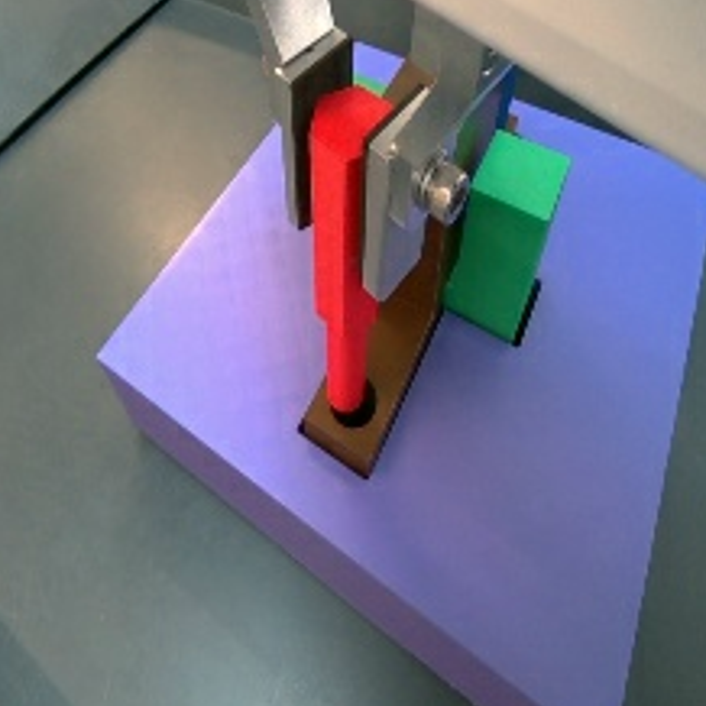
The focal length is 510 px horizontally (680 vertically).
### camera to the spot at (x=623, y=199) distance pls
Estimated at 267 mm.

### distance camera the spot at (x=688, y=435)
Its depth is about 269 mm.

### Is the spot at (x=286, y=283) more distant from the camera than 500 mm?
no

